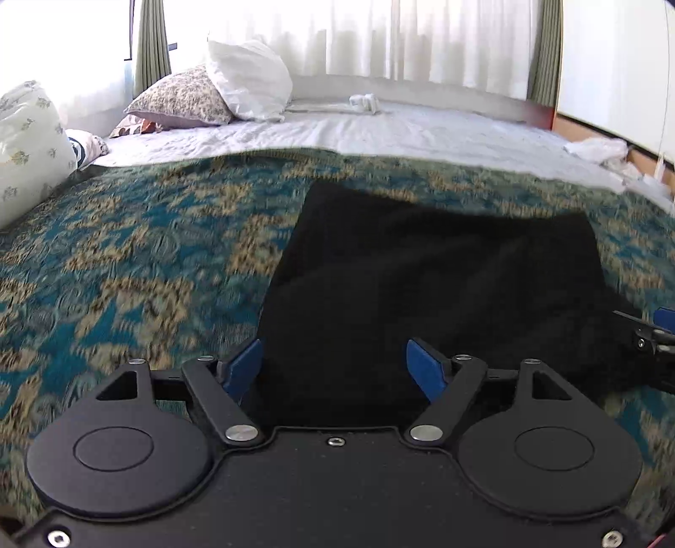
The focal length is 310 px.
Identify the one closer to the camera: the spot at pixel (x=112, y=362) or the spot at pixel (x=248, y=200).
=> the spot at pixel (x=112, y=362)
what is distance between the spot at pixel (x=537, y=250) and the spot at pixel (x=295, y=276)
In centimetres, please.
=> ~22.8 cm
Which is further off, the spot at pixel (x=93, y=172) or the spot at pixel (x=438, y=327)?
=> the spot at pixel (x=93, y=172)
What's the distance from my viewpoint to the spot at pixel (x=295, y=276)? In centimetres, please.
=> ~23.6 cm
